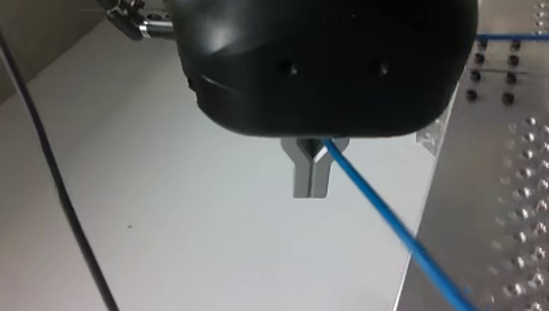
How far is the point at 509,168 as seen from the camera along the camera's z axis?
30.7 cm

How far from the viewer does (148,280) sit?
3.821ft

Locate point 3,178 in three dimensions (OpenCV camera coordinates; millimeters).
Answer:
(-1044, 91, 1589)

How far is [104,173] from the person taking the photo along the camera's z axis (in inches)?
60.78

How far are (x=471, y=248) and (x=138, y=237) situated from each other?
1177 mm

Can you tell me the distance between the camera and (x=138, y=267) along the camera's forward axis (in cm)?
120.4

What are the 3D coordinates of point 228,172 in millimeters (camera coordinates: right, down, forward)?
(-158, 58, 1413)

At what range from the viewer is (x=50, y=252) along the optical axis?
1.253 meters

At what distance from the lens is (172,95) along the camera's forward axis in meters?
1.834

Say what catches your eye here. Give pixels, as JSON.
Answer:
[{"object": "blue cable", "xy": [402, 235]}]

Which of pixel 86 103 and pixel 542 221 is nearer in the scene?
pixel 542 221

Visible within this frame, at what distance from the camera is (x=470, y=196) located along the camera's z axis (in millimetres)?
297

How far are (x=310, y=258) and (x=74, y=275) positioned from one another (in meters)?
0.673

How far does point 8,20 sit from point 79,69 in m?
0.377

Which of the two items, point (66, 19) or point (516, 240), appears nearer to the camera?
point (516, 240)

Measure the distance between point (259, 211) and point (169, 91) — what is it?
2.824 feet

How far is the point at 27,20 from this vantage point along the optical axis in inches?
83.09

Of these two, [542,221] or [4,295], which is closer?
[542,221]
